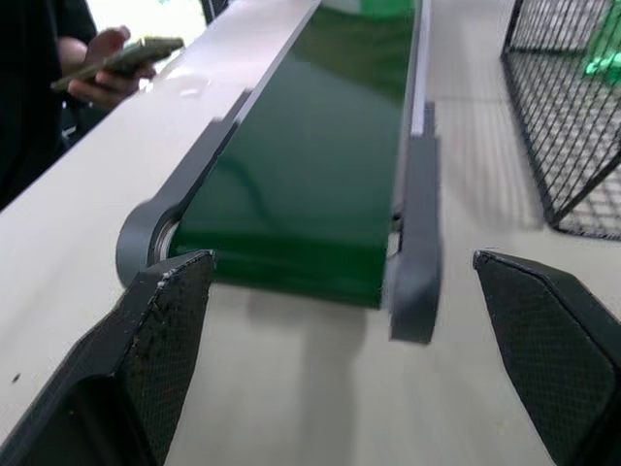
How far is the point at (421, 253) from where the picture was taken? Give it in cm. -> Maybe 12.0 cm.
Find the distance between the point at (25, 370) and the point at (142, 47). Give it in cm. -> Estimated: 36.7 cm.
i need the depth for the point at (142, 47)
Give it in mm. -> 418 mm.
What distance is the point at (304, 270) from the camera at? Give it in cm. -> Depth: 13.2 cm.
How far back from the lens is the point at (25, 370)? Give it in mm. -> 175 mm, roughly.
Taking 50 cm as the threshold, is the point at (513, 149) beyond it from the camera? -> Nope.
